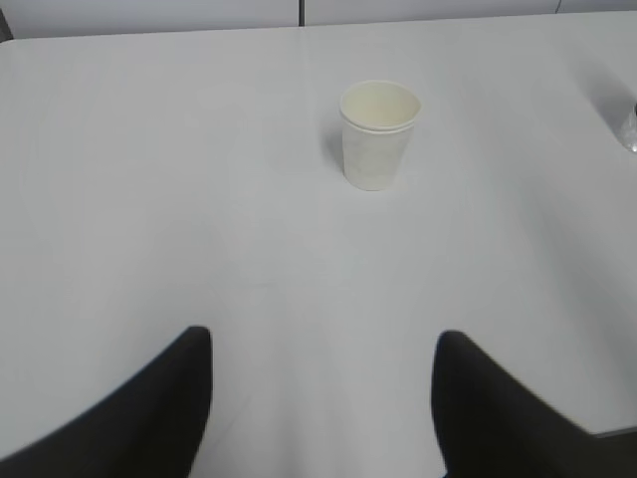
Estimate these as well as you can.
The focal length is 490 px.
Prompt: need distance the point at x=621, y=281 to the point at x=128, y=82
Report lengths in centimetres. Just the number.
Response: 55.4

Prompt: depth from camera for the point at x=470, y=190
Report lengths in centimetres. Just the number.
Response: 48.5

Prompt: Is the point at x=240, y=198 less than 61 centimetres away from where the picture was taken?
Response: Yes.

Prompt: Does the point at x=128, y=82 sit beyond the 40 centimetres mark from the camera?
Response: Yes.

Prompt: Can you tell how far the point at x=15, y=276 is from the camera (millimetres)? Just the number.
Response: 406

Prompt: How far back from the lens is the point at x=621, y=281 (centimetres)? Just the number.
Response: 42.0

